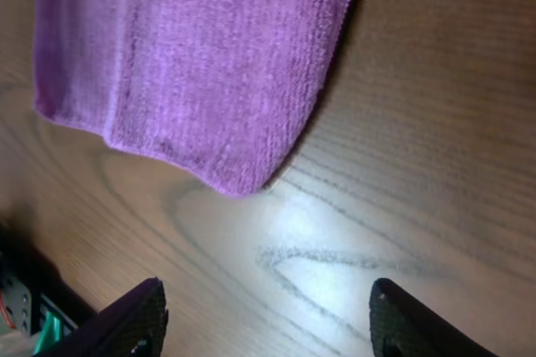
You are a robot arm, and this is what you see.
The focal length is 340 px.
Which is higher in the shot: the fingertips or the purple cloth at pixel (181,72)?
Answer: the purple cloth at pixel (181,72)
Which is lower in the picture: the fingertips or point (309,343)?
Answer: point (309,343)
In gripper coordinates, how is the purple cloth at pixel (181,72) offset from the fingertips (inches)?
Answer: 2.4 left / 1.6 up / 7.1 forward
